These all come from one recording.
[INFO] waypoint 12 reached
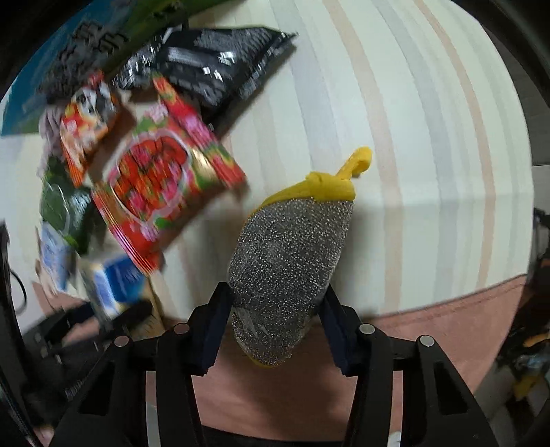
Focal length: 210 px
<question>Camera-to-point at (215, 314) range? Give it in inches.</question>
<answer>3 inches</answer>
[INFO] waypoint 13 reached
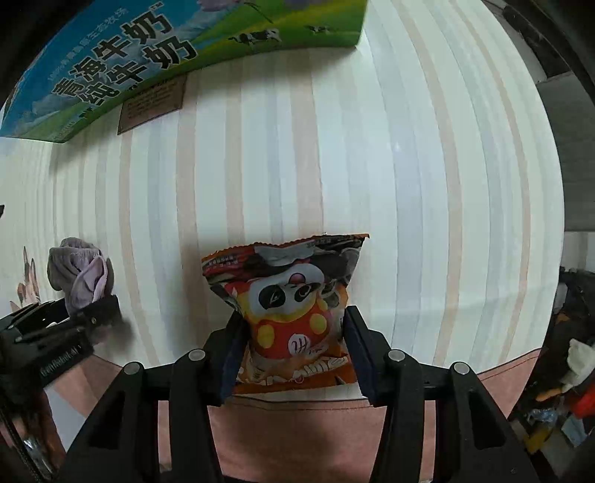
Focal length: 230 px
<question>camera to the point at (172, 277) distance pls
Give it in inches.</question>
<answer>5 inches</answer>
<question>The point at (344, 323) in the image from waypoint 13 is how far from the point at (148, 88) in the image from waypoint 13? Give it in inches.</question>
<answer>8 inches</answer>
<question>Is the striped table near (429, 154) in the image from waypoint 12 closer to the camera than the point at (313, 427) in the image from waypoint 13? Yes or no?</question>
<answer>yes</answer>
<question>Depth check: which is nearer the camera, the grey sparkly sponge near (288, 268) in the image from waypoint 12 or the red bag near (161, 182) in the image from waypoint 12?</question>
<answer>the grey sparkly sponge</answer>
